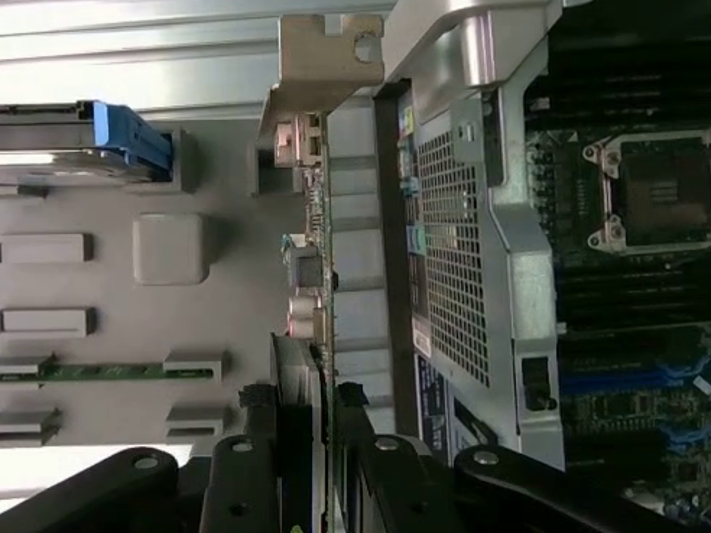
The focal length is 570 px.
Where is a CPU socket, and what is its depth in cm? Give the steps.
Position in the image: (664, 194)
Edge pixels: (658, 133), (664, 251)
Apparent span = √((664 − 658)² + (251 − 133)²) = 118 px
Real span ≈ 7.5 cm
Depth = focal length × real span / apparent span = 570 × 7.5 / 118 = 36.2 cm
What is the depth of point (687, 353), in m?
0.36
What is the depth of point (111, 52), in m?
0.37
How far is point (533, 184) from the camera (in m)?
0.35
